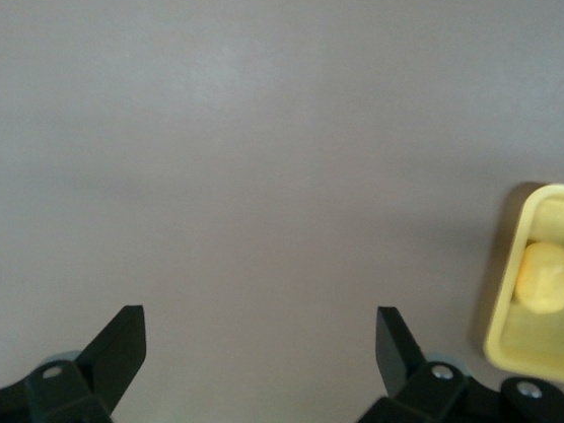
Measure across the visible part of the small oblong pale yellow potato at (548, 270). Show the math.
Real span ≈ 9.2 cm
Edges: (538, 312), (556, 243)
Span in the image = √((556 - 538)² + (312 - 243)²) = 71 px
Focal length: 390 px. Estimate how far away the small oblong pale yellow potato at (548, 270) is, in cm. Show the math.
Depth = focal length × real span / span in the image = 390 × 9.2 / 71 = 50.5 cm
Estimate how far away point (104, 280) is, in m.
0.65
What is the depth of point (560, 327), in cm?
54.3
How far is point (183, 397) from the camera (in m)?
0.67
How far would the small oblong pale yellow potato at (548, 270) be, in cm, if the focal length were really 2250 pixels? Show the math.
Depth = focal length × real span / span in the image = 2250 × 9.2 / 71 = 291.5 cm
